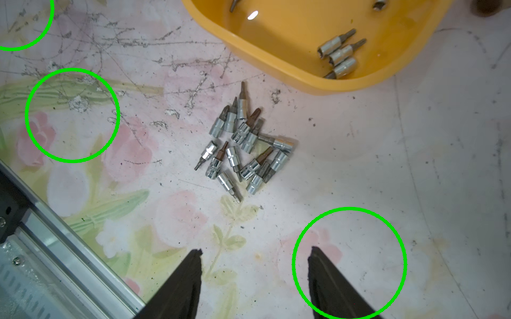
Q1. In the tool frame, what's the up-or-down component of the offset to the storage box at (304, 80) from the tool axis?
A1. Should be 3 in up.

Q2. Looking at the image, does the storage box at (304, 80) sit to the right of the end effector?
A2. yes

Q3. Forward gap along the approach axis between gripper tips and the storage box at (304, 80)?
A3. Looks like 2 in.

